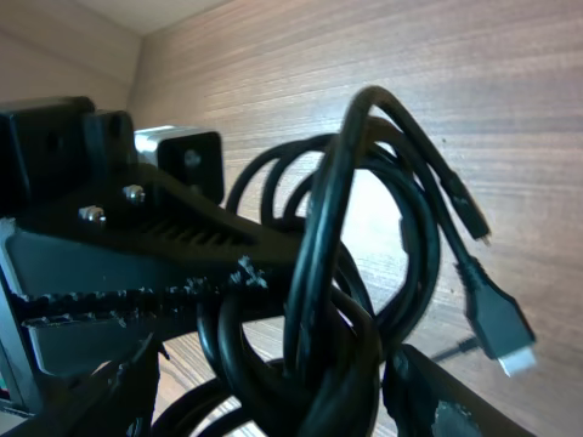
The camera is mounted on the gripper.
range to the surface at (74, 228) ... 10.5 centimeters
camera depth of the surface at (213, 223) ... 12.8 centimeters
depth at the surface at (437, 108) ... 37.9 centimeters
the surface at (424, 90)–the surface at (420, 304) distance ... 31.2 centimeters
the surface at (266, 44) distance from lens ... 56.7 centimeters
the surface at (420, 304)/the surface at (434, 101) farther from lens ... the surface at (434, 101)
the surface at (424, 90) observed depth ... 39.1 centimeters
